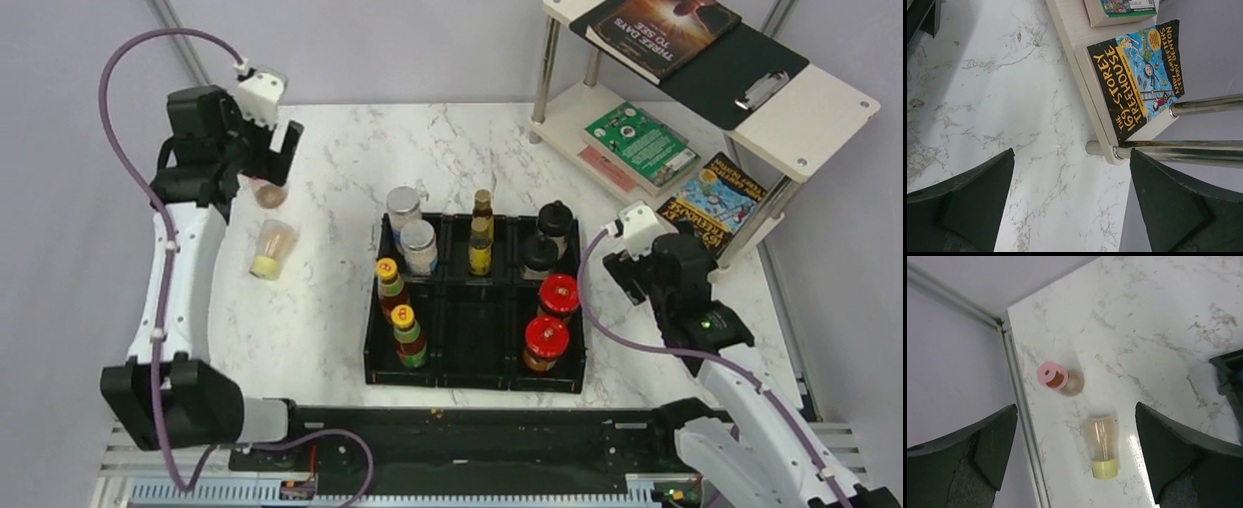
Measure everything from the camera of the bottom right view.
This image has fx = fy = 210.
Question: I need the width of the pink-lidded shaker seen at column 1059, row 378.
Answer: The pink-lidded shaker seen at column 1059, row 378 is approximately 4.4 cm in width.

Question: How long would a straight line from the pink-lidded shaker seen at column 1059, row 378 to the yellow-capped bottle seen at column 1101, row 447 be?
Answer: The 3D distance between the pink-lidded shaker seen at column 1059, row 378 and the yellow-capped bottle seen at column 1101, row 447 comes to 14.8 cm.

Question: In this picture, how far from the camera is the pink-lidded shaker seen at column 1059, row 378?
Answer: The distance between the lens and the pink-lidded shaker seen at column 1059, row 378 is 36.1 cm.

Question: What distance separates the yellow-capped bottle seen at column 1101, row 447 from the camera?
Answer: Measured from the camera, the yellow-capped bottle seen at column 1101, row 447 is 37.4 cm away.

